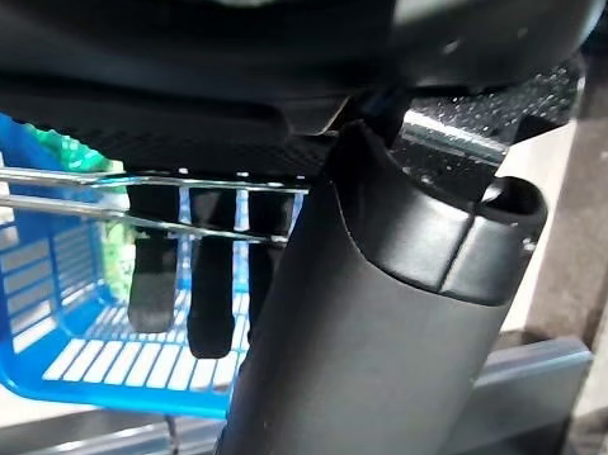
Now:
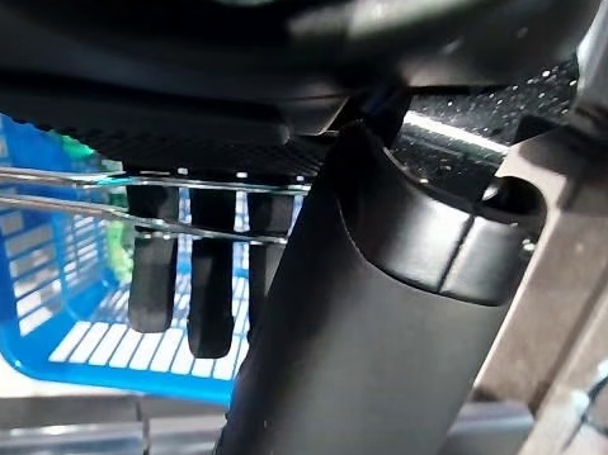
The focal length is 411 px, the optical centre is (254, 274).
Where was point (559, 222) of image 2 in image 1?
[577, 133]
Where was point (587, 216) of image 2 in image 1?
[606, 119]
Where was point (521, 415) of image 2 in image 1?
[576, 349]
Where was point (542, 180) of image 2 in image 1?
hidden
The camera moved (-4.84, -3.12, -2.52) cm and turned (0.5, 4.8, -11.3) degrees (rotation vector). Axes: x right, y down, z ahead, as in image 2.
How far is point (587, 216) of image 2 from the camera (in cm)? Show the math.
Same point in image 1: (606, 119)
Lens distortion: small
Without the rotation = (606, 119) rotated by (-0.5, -4.8, 11.3) degrees = (571, 197)
Parallax in y = 197 - 216 = -19 px
Pixels from centre = 197 - 274 = -77 px
Depth = (focal length × move down - pixels from centre × move ahead) / parallax = (411 × (-3.12) - (-77) × (-2.52)) / (-19) = (-1282.32 - 194.04) / (-19) = -1476.36 / (-19) = 77.7 cm
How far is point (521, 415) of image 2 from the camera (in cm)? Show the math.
Same point in image 1: (576, 349)
Lens distortion: small
Without the rotation = (576, 349) rotated by (-0.5, -4.8, 11.3) degrees = (505, 403)
Parallax in x = 505 - 521 = -16 px
Pixels from centre = 505 - 254 = 251 px
Depth = (focal length × move right - pixels from centre × move ahead) / parallax = (411 × (-4.84) - 251 × (-2.52)) / (-16) = (-1989.24 - (-632.52)) / (-16) = -1356.72 / (-16) = 84.8 cm
